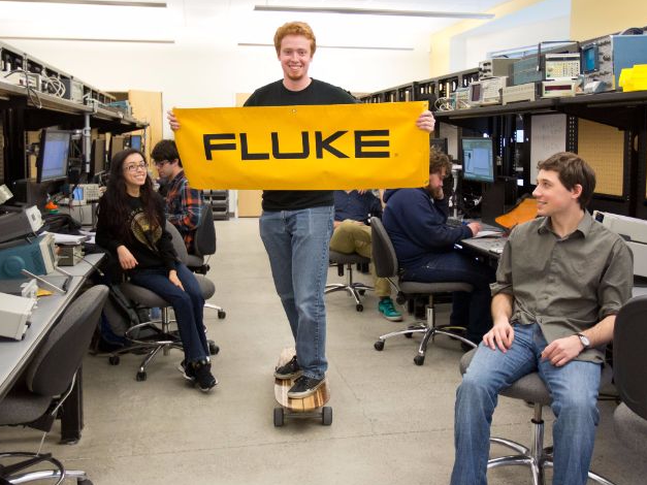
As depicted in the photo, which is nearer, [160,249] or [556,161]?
[556,161]

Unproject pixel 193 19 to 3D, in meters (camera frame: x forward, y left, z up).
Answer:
(9.02, 1.76, 3.02)

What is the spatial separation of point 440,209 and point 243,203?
23.5 ft

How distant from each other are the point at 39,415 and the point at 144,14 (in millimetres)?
7824

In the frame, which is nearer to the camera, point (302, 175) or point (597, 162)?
point (302, 175)

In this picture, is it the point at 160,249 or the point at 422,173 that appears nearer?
the point at 422,173

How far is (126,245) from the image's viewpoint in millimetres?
3372

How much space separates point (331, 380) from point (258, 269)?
118 inches

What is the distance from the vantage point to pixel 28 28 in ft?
31.1

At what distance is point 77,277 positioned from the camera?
2675mm

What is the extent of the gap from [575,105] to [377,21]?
272 inches

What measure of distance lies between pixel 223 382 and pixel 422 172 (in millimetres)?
1458

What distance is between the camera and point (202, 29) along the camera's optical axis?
381 inches

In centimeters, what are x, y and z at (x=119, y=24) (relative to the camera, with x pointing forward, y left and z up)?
(930, 285, 305)

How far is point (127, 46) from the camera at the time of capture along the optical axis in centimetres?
1080

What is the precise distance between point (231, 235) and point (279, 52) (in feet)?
20.2

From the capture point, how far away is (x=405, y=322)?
4546mm

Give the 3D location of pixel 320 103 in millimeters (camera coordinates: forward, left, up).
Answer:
(2760, 13, 569)

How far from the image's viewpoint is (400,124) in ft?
9.16

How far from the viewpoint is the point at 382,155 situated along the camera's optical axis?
2.83 meters

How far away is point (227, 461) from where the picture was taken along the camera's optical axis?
2.51 m

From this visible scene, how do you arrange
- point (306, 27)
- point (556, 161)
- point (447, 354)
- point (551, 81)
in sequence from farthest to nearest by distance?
point (447, 354) → point (551, 81) → point (306, 27) → point (556, 161)

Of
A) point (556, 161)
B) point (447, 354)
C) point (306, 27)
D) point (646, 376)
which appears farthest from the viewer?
point (447, 354)
